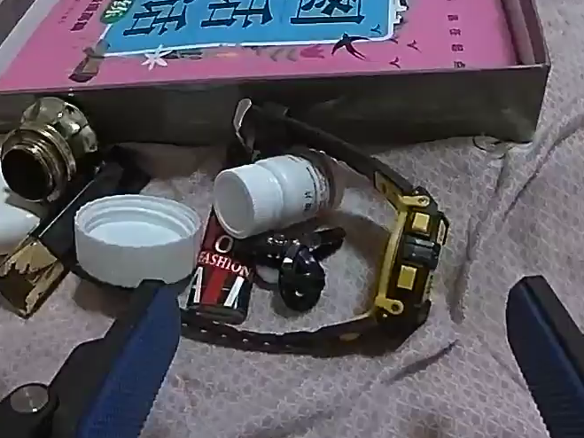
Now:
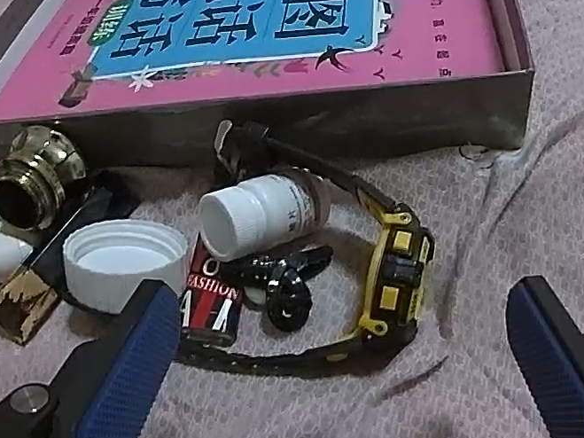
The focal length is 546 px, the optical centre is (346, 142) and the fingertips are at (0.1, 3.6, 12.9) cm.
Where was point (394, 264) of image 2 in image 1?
[412, 244]
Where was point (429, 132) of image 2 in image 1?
[444, 121]
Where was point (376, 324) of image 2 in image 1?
[392, 303]
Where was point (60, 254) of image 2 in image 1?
[71, 225]
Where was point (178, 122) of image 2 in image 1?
[192, 101]
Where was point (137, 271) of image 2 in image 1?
[149, 245]
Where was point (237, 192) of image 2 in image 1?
[255, 170]
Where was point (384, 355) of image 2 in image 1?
[396, 337]
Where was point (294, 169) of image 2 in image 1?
[311, 151]
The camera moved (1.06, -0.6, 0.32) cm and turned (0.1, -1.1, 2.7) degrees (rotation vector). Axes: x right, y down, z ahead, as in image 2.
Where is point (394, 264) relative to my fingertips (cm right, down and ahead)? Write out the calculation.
Same point in image 1: (412, 244)
Lens distortion: small
Without the rotation = (412, 244) rotated by (-0.1, 1.1, -2.7) degrees = (427, 242)
Disparity in x = 427 − 394 = 33 px
Pixels from centre = 427 − 346 = 81 px
Depth = (focal length × move right − pixels from centre × move ahead) ÷ disparity = (546 × 1.06 − 81 × 0.32) ÷ 33 = (578.76 − 25.92) ÷ 33 = 552.84 ÷ 33 = 16.8 cm
Right of the camera = (x − centre x) × depth ÷ focal length = (394 − 346) × 16.8 ÷ 546 = 1.5 cm
Down from the camera = (y − centre y) × depth ÷ focal length = (264 − 142) × 16.8 ÷ 546 = 3.8 cm
From the fingertips = (right, down, depth) − fingertips = (1.5, 3.8, 16.8) − (0.1, 3.6, 12.9) = (1.4, 0.2, 3.9) cm
Between the fingers? no
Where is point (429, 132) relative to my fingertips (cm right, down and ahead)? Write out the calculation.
Same point in image 1: (444, 121)
Lens distortion: small
Without the rotation = (444, 121) rotated by (-0.1, 1.1, -2.7) degrees = (454, 117)
Disparity in x = 454 − 429 = 25 px
Pixels from centre = 454 − 346 = 108 px
Depth = (focal length × move right − pixels from centre × move ahead) ÷ disparity = (546 × 1.06 − 108 × 0.32) ÷ 25 = (578.76 − 34.56) ÷ 25 = 544.2 ÷ 25 = 21.8 cm
Right of the camera = (x − centre x) × depth ÷ focal length = (429 − 346) × 21.8 ÷ 546 = 3.3 cm
Down from the camera = (y − centre y) × depth ÷ focal length = (132 − 142) × 21.8 ÷ 546 = -0.4 cm
From the fingertips = (right, down, depth) − fingertips = (3.3, -0.4, 21.8) − (0.1, 3.6, 12.9) = (3.2, -4.0, 8.9) cm
Between the fingers? no
